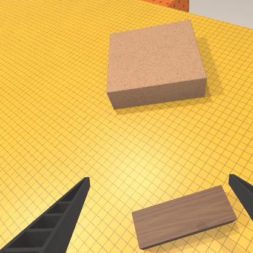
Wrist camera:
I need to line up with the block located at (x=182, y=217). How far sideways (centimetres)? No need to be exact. Right: 3 centimetres
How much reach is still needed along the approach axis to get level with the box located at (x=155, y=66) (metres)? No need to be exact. 0.20 metres
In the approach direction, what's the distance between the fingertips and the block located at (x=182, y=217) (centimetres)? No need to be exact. 5 centimetres
